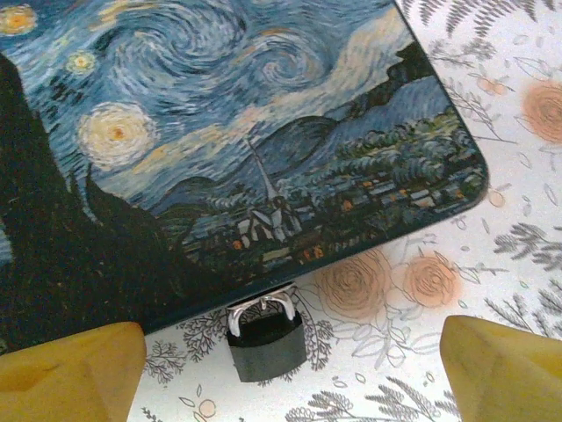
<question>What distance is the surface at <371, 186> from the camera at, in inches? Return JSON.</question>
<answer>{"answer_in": 4.3}</answer>
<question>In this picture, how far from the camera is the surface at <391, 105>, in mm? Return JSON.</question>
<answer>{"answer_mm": 117}</answer>
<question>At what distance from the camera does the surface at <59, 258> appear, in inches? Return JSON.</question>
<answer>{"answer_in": 3.7}</answer>
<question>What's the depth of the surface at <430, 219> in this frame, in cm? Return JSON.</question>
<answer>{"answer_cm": 10.7}</answer>
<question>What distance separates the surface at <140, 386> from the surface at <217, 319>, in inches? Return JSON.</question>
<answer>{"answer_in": 1.7}</answer>
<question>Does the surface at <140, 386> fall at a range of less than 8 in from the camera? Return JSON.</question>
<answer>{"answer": true}</answer>
